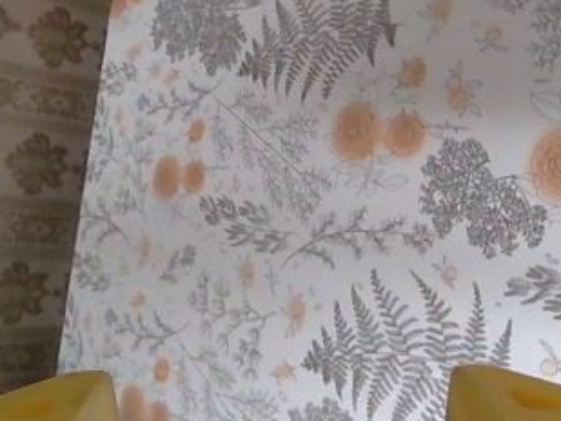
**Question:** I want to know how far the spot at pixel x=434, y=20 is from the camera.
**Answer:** 43.5 centimeters.

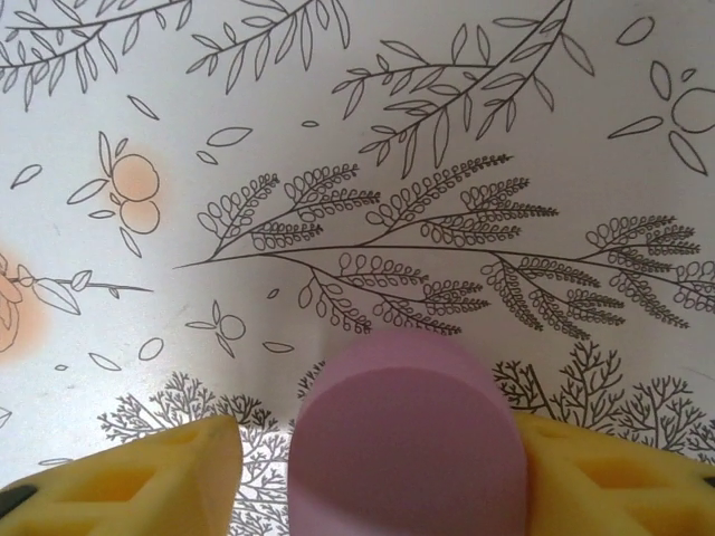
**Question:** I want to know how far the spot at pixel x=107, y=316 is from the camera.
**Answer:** 9.7 centimeters.

